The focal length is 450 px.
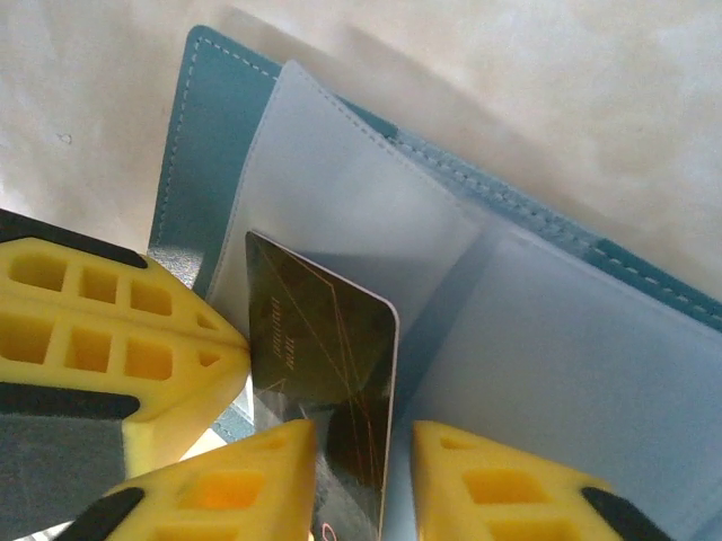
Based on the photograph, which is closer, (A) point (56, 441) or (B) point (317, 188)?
(A) point (56, 441)

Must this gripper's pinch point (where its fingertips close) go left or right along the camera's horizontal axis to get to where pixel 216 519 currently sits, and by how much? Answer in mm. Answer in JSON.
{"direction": "left", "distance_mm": 20}

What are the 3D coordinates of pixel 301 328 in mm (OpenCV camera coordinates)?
(-13, 12, 101)

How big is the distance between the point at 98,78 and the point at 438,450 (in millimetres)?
145

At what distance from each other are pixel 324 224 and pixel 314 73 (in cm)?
3.6

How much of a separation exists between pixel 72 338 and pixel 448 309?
7.7cm

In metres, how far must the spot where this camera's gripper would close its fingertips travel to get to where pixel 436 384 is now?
0.020

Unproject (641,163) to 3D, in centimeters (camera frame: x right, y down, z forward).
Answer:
(5.0, -2.0, 7.8)

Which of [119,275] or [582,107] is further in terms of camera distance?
[119,275]

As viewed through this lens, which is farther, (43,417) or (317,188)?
(317,188)

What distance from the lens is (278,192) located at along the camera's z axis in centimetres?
10.6

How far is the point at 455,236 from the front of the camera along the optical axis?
8.9cm

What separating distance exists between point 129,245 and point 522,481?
5.22 inches

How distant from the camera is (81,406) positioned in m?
0.080

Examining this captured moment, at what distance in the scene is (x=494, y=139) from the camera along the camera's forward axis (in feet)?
0.291

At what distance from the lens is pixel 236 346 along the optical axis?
116 mm

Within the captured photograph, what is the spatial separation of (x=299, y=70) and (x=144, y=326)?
0.223 feet

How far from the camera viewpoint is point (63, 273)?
10.1 cm

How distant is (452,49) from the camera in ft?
0.292

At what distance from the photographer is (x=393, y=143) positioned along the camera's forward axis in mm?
93

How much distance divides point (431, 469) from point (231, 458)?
0.107ft

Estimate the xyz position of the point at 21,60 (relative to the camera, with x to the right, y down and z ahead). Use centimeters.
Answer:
(-11.7, -7.4, 15.2)

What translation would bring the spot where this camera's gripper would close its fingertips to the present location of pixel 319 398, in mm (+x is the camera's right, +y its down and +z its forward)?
(-10, -7, 8)

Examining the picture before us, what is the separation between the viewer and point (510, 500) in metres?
0.072

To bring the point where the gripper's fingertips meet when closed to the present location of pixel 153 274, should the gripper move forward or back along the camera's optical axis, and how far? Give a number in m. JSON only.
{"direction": "forward", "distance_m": 0.023}
